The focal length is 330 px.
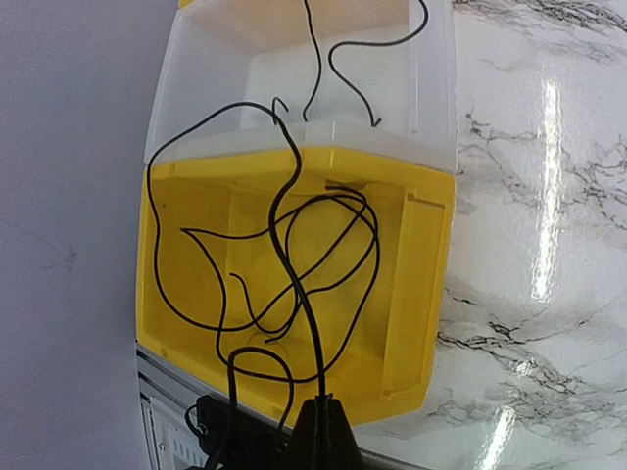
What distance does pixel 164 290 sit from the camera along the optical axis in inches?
7.95

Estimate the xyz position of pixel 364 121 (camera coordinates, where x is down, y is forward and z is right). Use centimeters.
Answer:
(-7.5, 19.8, 2.8)

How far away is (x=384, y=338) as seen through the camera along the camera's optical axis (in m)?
0.189

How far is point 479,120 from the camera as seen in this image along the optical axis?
16.7 centimetres

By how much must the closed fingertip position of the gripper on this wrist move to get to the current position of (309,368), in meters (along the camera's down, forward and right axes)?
(0.019, 0.087, -0.007)

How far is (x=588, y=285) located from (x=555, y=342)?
36 mm

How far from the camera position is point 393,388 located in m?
0.147

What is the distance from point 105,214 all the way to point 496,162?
1.128ft

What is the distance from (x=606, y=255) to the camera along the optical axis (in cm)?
13.1

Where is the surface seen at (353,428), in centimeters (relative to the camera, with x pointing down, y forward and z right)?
(13.0, 20.4, 2.3)

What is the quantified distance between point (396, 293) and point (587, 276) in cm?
11.0

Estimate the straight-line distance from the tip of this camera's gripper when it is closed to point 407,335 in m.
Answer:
0.067

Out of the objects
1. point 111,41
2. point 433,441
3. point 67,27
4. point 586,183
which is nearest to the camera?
point 586,183

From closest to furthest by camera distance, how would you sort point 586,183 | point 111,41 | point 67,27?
point 586,183
point 67,27
point 111,41

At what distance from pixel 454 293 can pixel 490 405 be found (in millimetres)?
73

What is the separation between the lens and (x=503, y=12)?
0.153m

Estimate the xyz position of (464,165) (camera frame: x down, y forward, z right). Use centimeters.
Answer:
(-4.3, 17.2, 8.2)

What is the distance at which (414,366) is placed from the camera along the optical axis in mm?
148

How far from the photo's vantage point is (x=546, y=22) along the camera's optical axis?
140mm

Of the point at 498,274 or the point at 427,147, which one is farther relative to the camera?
the point at 498,274

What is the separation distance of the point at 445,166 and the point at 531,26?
0.400ft

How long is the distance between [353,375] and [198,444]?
0.232m

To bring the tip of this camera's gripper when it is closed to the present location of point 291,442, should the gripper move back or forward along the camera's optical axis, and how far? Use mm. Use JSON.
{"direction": "back", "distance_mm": 24}

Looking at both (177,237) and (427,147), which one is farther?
(177,237)

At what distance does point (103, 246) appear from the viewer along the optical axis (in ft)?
0.963

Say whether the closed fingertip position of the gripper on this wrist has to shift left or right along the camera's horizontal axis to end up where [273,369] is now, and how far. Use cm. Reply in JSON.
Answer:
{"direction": "left", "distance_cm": 2.6}
